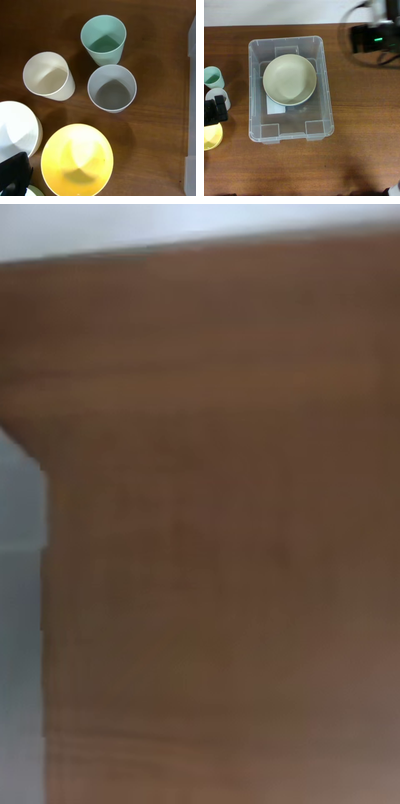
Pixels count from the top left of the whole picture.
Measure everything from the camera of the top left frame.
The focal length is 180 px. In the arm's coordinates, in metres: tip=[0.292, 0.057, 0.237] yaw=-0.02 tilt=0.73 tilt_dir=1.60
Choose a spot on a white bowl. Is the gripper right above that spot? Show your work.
White bowl: pixel (4, 133)
Where the gripper would land: (121, 151)
Offset right in the picture ≈ -0.234 m
Offset up in the picture ≈ 0.032 m
Picture right, in the arm's axes = (cos(yaw), sin(yaw)) = (cos(-0.02), sin(-0.02)) = (1.000, -0.020)
Picture up, in the arm's axes = (-sin(yaw), cos(yaw)) = (0.020, 1.000)
Move = offset right × picture right + offset up × picture up = -0.234 × (1.000, -0.020) + 0.032 × (0.020, 1.000) = (-0.233, 0.037) m
Target = tip + move = (0.292, 0.057) + (-0.233, 0.037) = (0.059, 0.094) m
Distance to move = √((-0.233)² + 0.037²) = 0.236 m
Lined up (within 0.02 m)? 0.236 ≥ 0.02, so no
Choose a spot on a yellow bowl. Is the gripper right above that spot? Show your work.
Yellow bowl: pixel (76, 152)
Where the gripper would land: (121, 151)
Offset right in the picture ≈ -0.085 m
Offset up in the picture ≈ -0.003 m
Picture right, in the arm's axes = (cos(yaw), sin(yaw)) = (cos(-0.02), sin(-0.02)) = (1.000, -0.020)
Picture up, in the arm's axes = (-sin(yaw), cos(yaw)) = (0.020, 1.000)
Move = offset right × picture right + offset up × picture up = -0.085 × (1.000, -0.020) + (-0.003) × (0.020, 1.000) = (-0.085, -0.001) m
Target = tip + move = (0.292, 0.057) + (-0.085, -0.001) = (0.207, 0.056) m
Distance to move = √((-0.085)² + (-0.001)²) = 0.085 m
Lined up (within 0.02 m)? 0.085 ≥ 0.02, so no
